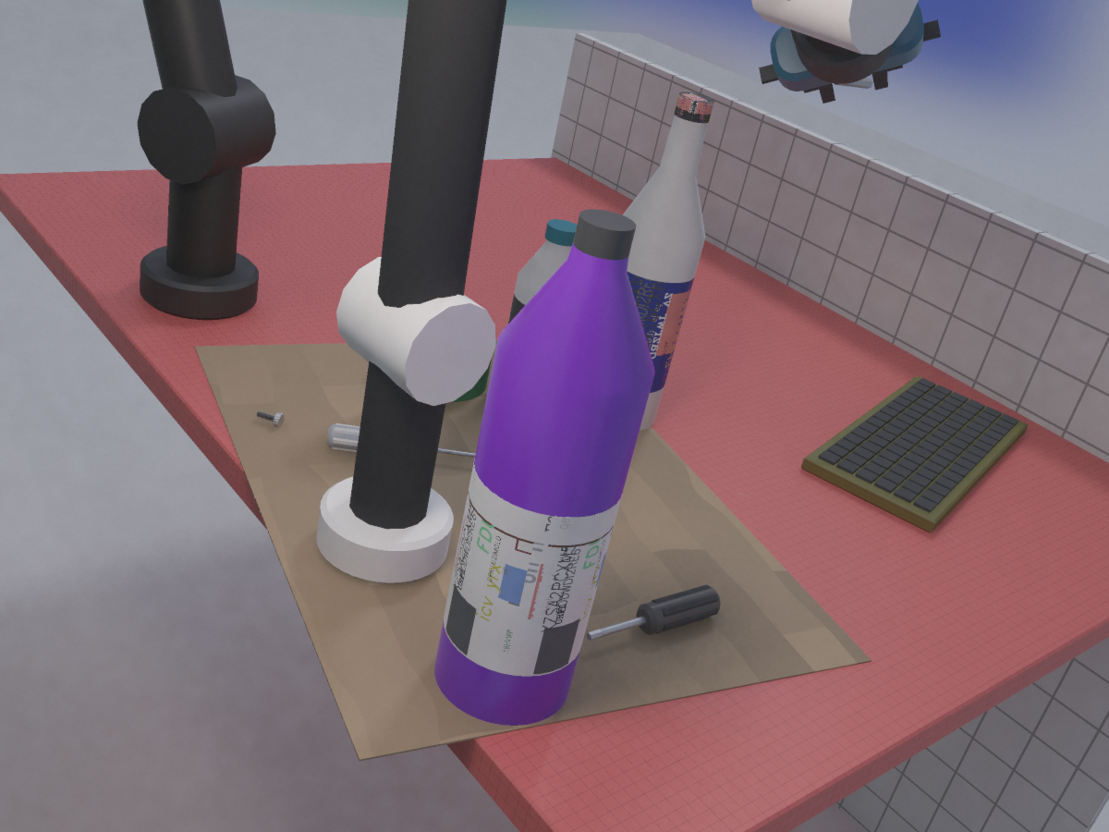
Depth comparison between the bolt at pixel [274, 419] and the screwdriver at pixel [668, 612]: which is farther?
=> bolt
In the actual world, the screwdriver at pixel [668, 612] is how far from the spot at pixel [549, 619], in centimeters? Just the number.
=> 15.7
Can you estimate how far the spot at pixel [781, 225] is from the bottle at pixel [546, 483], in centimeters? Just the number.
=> 97.4
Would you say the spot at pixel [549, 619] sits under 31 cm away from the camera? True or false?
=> False
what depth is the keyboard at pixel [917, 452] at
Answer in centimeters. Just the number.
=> 110.6
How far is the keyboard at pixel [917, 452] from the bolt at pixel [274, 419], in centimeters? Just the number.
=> 60.5
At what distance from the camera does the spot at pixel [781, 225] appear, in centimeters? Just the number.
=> 149.7
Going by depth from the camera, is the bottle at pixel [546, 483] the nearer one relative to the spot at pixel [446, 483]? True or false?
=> True
